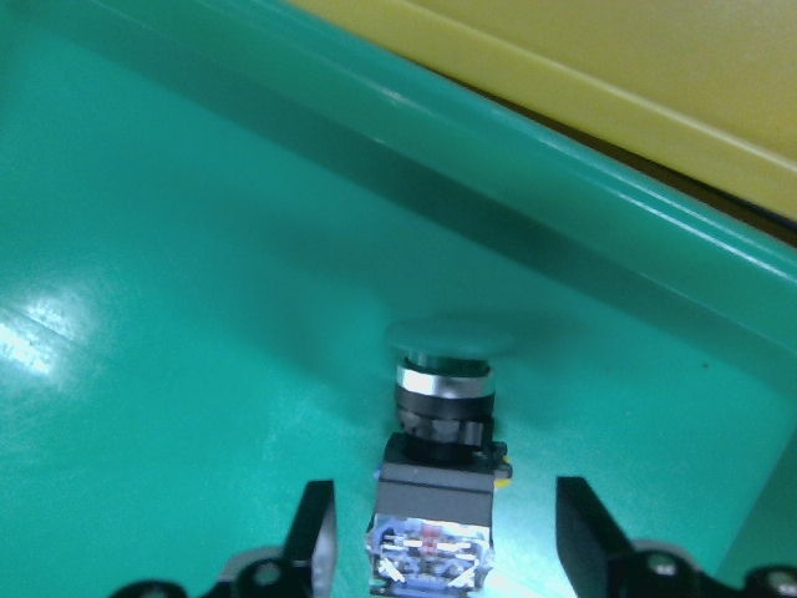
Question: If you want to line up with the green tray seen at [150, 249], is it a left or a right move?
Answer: Left

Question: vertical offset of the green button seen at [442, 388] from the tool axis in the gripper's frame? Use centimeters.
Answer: Up 3.2 centimeters

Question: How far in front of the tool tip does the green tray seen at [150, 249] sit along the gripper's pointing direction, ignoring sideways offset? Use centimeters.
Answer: 4.6 centimeters

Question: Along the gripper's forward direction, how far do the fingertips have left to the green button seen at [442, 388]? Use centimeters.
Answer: 0.8 centimeters

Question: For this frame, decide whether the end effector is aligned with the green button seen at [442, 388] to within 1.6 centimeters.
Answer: No

